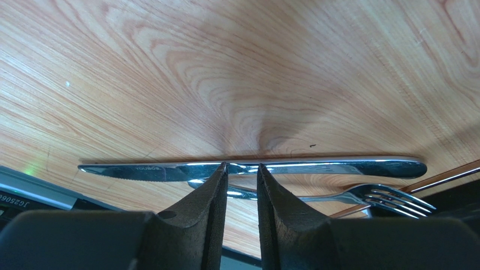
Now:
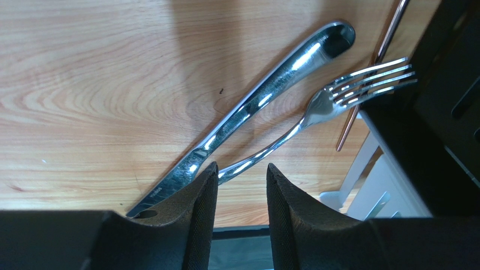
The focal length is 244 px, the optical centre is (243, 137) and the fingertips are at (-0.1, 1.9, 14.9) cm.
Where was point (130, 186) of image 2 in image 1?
[129, 156]
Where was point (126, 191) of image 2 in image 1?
[116, 156]
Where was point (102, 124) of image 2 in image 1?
[185, 100]
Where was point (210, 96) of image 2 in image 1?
[301, 143]
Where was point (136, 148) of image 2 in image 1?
[186, 135]
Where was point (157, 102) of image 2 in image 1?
[258, 120]
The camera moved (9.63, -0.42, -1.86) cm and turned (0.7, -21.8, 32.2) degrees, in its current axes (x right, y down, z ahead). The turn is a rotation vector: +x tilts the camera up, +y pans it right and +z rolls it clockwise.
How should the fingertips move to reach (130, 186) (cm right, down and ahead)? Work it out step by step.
In image 1: (129, 156)
Lens distortion: small
With the camera's turn undone = (129, 156) rotated by (-0.7, 21.8, -32.2) degrees = (250, 186)
Disparity in x = 250 − 130 = 120 px
Pixels from centre = 250 − 243 = 7 px
Depth = (focal length × move right − pixels from centre × move ahead) / disparity = (244 × 9.63 − 7 × (-1.86)) / 120 = (2349.72 − (-13.02)) / 120 = 2362.74 / 120 = 19.7 cm
Right of the camera = (x − centre x) × depth / focal length = (130 − 243) × 19.7 / 244 = -9.1 cm
Down from the camera = (y − centre y) × depth / focal length = (186 − 137) × 19.7 / 244 = 4.0 cm
Offset = (right, down, depth) − fingertips = (-9.1, 4.0, 19.7) − (-0.1, 1.9, 14.9) = (-9.0, 2.1, 4.8) cm
If I closed now, would that point be between the fingertips? no
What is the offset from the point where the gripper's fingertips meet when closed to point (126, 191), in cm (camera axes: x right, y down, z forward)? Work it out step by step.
In image 1: (116, 156)
Lens distortion: small
With the camera's turn undone = (116, 156) rotated by (-0.7, 21.8, -32.2) degrees = (241, 191)
Disparity in x = 241 − 126 = 115 px
Pixels from centre = 241 − 243 = -2 px
Depth = (focal length × move right − pixels from centre × move ahead) / disparity = (244 × 9.63 − (-2) × (-1.86)) / 115 = (2349.72 − 3.72) / 115 = 2346 / 115 = 20.4 cm
Right of the camera = (x − centre x) × depth / focal length = (126 − 243) × 20.4 / 244 = -9.8 cm
Down from the camera = (y − centre y) × depth / focal length = (191 − 137) × 20.4 / 244 = 4.5 cm
Offset = (right, down, depth) − fingertips = (-9.8, 4.5, 20.4) − (-0.1, 1.9, 14.9) = (-9.7, 2.6, 5.5) cm
If I closed now, would that point be between the fingertips? no
